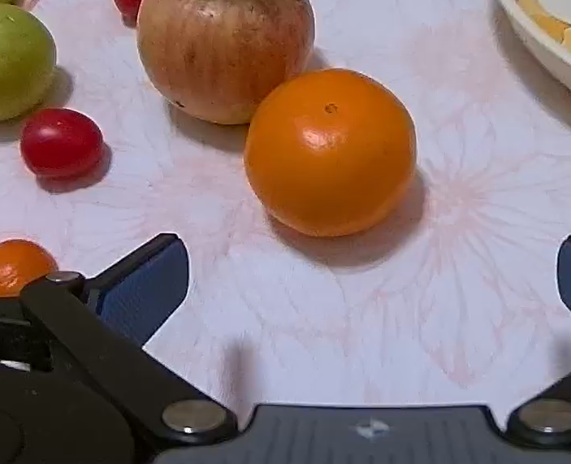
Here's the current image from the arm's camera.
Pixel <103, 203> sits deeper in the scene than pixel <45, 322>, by 6.0 inches.
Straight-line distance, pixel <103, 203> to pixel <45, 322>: 6.2 inches.
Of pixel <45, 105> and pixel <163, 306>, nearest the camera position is pixel <163, 306>.
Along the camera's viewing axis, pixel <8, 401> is 2.5 inches out.
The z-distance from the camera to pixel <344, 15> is 11.1 inches.
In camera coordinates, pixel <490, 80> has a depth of 9.8 inches.
